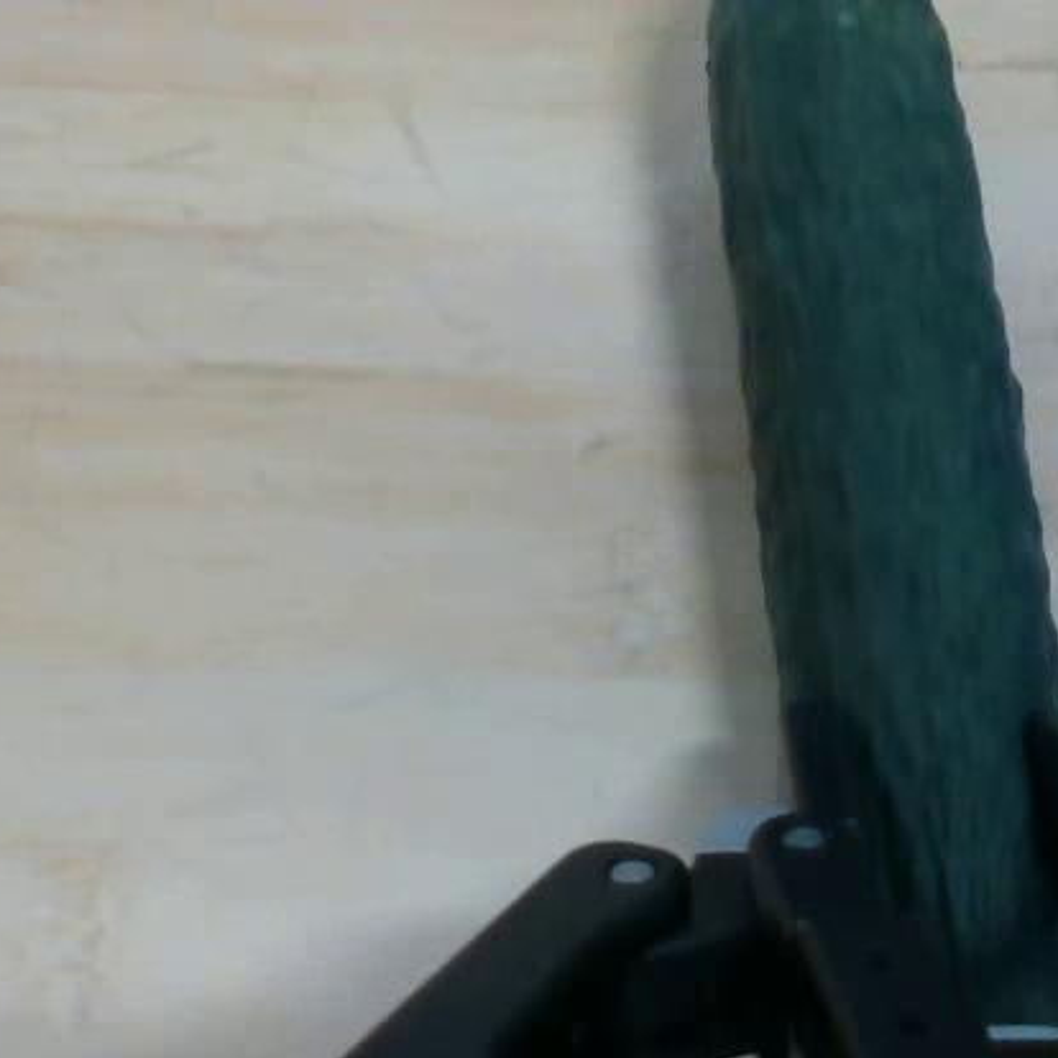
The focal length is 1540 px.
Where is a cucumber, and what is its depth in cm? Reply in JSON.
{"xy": [913, 632], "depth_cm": 18.3}
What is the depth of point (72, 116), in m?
0.247
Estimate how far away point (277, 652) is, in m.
0.209
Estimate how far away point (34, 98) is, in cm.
24.8
